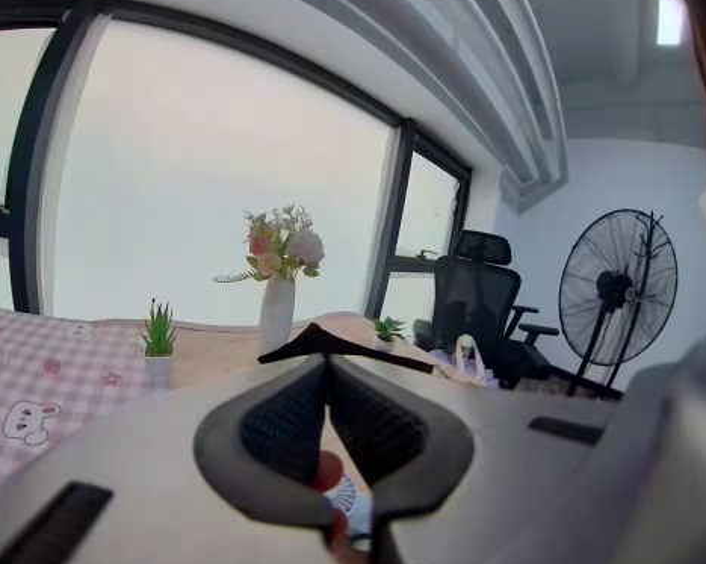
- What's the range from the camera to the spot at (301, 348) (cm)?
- 51.6 cm.
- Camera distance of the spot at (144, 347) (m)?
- Approximately 0.362 m.
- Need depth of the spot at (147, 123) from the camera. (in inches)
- Estimated at 19.5 in.
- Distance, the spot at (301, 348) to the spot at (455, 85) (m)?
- That's roughly 1.497 m.
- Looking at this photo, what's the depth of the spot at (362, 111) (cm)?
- Depth: 102.3 cm.
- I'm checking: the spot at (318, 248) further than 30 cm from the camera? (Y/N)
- Y
